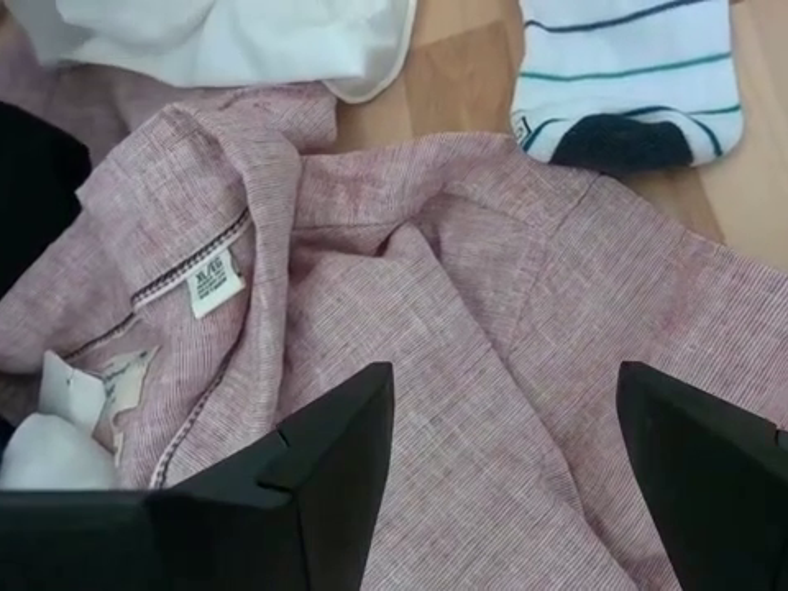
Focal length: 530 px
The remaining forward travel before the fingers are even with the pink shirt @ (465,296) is 0.084 m.
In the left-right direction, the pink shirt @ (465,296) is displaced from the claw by 0.007 m to the left.
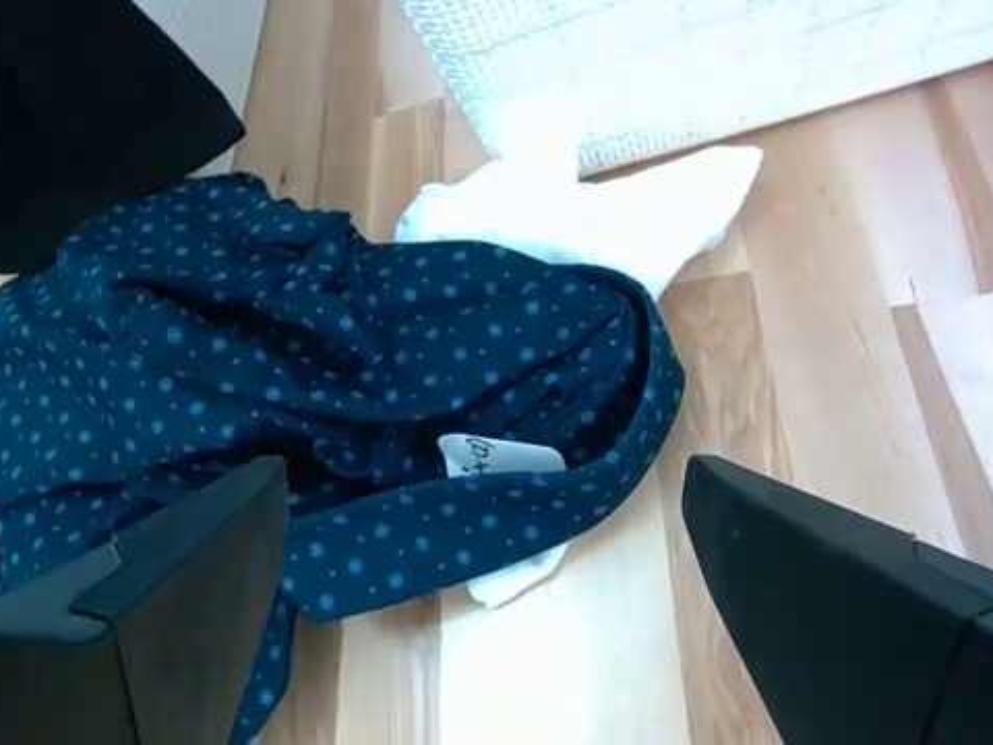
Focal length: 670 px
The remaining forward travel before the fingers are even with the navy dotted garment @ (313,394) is 0.117 m.
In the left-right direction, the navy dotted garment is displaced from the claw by 0.048 m to the left.
